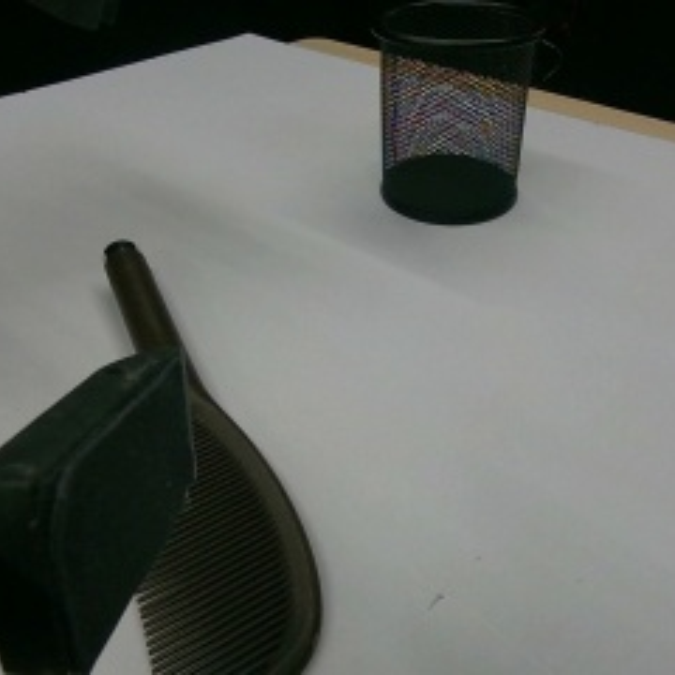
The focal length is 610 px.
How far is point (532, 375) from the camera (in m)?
0.253
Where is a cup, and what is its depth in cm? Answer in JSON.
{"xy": [457, 46], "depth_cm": 27.9}
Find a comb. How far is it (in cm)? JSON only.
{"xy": [229, 586], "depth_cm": 17.8}
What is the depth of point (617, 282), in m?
0.304
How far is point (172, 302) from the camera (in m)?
0.290
